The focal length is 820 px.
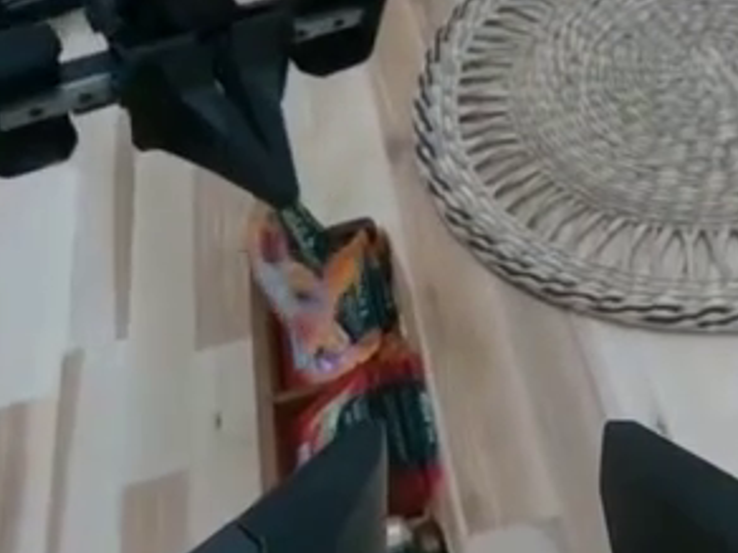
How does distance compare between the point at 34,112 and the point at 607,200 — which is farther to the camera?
the point at 607,200

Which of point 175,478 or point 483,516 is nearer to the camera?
point 483,516

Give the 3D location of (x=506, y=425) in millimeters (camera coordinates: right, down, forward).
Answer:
(70, 75, 408)

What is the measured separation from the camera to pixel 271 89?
1.144ft

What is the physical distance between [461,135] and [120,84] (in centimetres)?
24.8

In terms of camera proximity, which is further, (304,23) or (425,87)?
(425,87)

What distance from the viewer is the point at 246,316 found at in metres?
0.492

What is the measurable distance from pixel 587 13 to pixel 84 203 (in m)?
0.375

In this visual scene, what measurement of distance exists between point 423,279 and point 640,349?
12.9 cm

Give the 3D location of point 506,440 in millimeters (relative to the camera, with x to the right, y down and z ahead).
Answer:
(69, 82, 403)

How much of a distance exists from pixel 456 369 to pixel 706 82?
0.243 meters

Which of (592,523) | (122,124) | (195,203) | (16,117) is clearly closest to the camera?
(16,117)

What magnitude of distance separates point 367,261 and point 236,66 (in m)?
0.112

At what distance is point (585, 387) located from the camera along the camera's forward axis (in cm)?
40.8

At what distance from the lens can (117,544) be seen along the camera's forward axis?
0.427m

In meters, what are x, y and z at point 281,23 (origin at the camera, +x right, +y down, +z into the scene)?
(-0.037, -0.107, 0.357)

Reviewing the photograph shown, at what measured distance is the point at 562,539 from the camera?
1.205ft

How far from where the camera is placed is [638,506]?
0.293ft

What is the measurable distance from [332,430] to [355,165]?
0.229 m

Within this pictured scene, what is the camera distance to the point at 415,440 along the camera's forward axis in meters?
0.345

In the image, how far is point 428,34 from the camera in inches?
23.75

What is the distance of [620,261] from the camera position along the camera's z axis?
0.442m

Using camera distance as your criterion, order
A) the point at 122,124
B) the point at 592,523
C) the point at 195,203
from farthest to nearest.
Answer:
the point at 122,124
the point at 195,203
the point at 592,523
